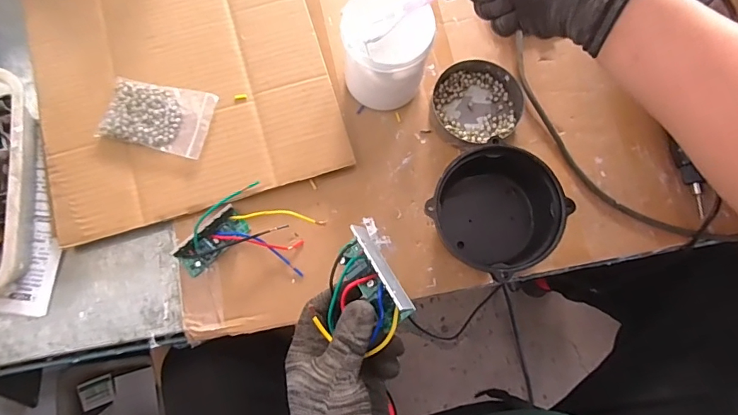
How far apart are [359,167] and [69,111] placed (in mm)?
337

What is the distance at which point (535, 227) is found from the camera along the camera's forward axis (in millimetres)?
494

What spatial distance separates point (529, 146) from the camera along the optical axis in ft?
1.781

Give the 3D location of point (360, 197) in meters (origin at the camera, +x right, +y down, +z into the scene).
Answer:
(-0.010, -0.011, 0.522)

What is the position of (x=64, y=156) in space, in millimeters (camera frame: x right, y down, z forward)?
(-341, -58, 508)

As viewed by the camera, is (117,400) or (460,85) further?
(117,400)

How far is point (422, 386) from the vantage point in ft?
3.198

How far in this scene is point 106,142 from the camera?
510mm

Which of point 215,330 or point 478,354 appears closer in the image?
point 215,330

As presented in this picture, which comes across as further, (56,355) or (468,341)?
(468,341)

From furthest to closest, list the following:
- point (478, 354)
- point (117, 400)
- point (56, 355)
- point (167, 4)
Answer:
point (478, 354) > point (117, 400) > point (167, 4) > point (56, 355)

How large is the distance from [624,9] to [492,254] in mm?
257

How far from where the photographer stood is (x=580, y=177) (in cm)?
53.3

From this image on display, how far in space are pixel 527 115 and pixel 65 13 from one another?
0.578 metres

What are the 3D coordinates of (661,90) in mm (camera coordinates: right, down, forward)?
(215, -86, 334)

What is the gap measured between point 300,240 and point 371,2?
0.864 feet

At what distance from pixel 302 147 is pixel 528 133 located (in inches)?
10.62

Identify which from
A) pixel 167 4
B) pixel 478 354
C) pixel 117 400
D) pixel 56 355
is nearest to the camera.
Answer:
pixel 56 355

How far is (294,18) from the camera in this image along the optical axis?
561mm

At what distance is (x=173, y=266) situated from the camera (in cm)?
49.9

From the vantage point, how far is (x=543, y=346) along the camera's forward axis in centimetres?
100.2

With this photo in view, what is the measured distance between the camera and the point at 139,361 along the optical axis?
878 millimetres

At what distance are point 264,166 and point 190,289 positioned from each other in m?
0.156
